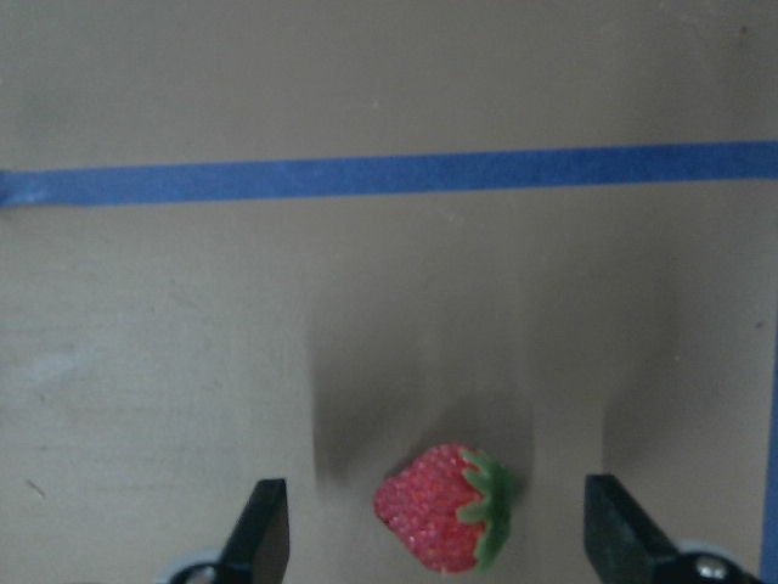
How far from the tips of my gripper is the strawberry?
2.3 centimetres.
